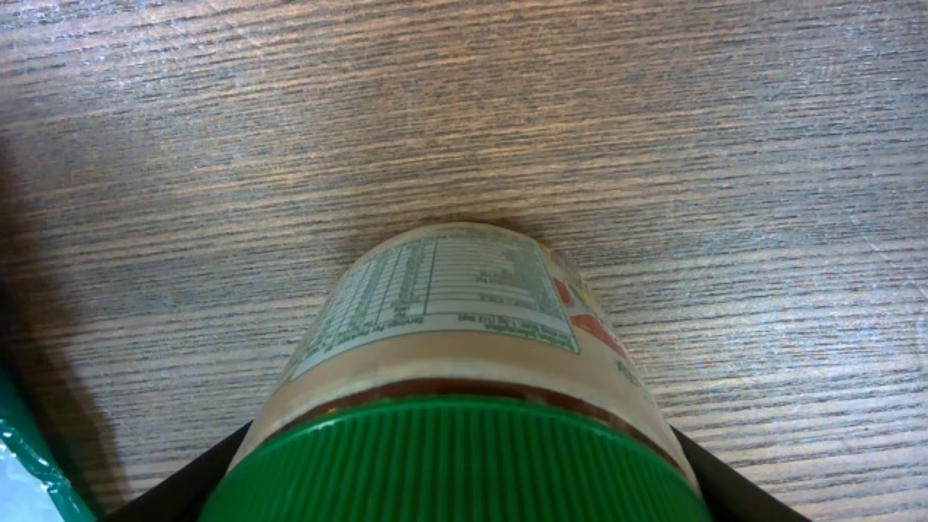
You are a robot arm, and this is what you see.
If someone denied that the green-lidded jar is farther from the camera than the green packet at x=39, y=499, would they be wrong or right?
Right
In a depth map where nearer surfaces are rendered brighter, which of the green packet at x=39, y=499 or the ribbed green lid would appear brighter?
The ribbed green lid
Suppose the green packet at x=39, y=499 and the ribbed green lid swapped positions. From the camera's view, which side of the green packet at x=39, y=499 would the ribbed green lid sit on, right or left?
Left
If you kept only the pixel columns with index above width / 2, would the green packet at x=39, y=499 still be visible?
No
